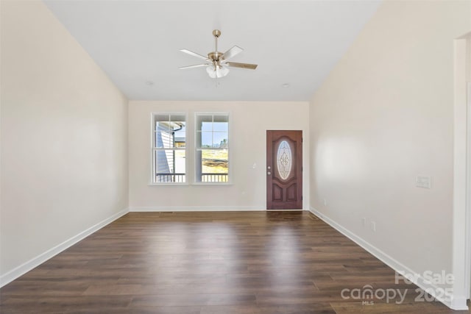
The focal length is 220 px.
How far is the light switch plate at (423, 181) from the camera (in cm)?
224.0
